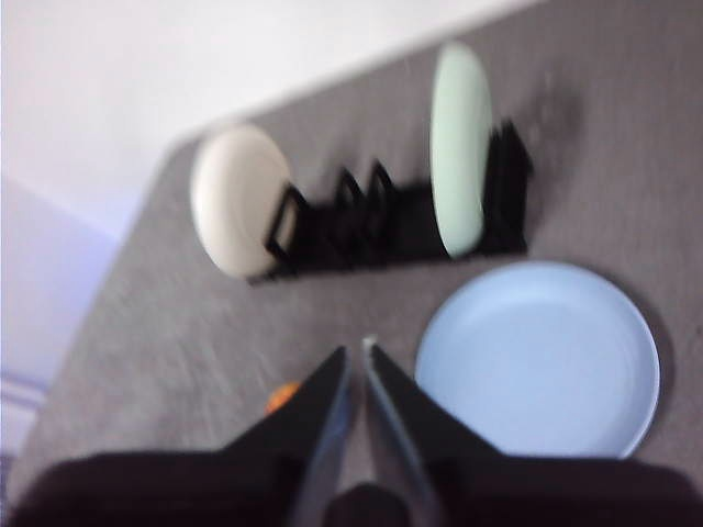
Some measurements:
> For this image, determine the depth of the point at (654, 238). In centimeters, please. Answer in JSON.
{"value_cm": 43.2}
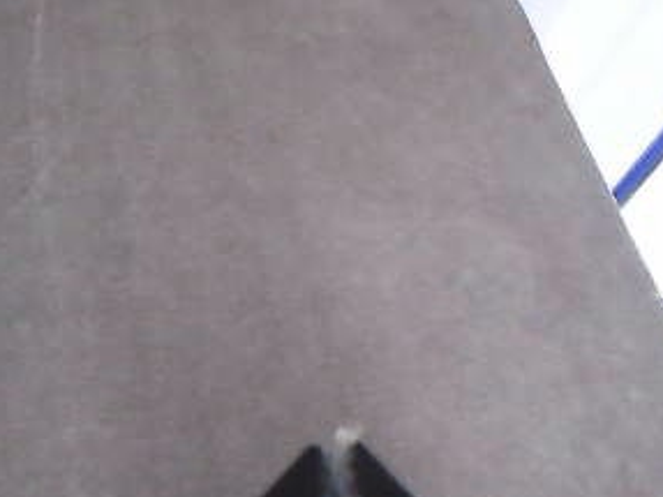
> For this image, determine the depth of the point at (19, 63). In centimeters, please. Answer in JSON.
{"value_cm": 48.8}
